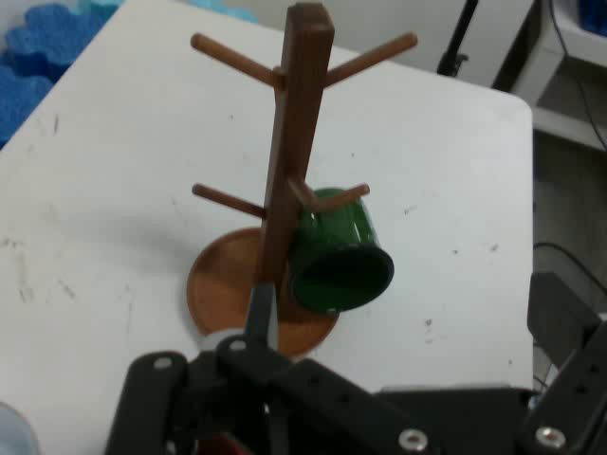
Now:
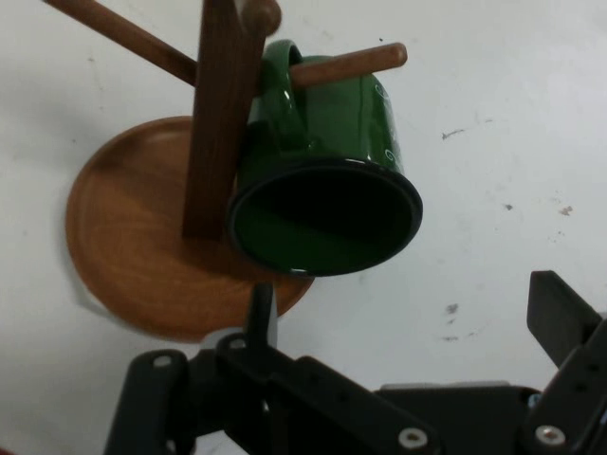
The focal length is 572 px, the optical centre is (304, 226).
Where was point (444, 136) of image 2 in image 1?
[405, 212]
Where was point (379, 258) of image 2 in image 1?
[375, 295]
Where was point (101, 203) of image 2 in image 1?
[205, 289]
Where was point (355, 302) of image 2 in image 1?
[365, 327]
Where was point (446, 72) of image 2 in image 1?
[399, 168]
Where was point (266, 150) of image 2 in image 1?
[305, 246]
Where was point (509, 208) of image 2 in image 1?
[456, 252]
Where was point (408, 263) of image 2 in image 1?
[395, 298]
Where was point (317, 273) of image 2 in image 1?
[340, 310]
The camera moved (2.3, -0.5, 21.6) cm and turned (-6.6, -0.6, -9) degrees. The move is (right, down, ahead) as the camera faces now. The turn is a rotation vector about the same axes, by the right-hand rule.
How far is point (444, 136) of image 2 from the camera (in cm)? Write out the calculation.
In image 1: (405, 212)
Lens distortion: small
Without the rotation = (405, 212) rotated by (6.6, 0.6, 9) degrees = (418, 162)
Disparity in x = 418 − 444 = -26 px
Pixels from centre = 418 − 304 = 114 px
Depth = (focal length × move right − pixels from centre × move ahead) / disparity = (572 × 2.3 − 114 × 21.6) / (-26) = (1315.6 − 2462.4) / (-26) = -1146.8 / (-26) = 44.1 cm
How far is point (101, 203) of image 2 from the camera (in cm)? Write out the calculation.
In image 1: (205, 289)
Lens distortion: small
Without the rotation = (205, 289) rotated by (6.6, 0.6, 9) degrees = (208, 207)
Disparity in x = 208 − 101 = 107 px
Pixels from centre = 208 − 304 = -96 px
Depth = (focal length × move right − pixels from centre × move ahead) / disparity = (572 × 2.3 − (-96) × 21.6) / 107 = (1315.6 − (-2073.6)) / 107 = 3389.2 / 107 = 31.7 cm
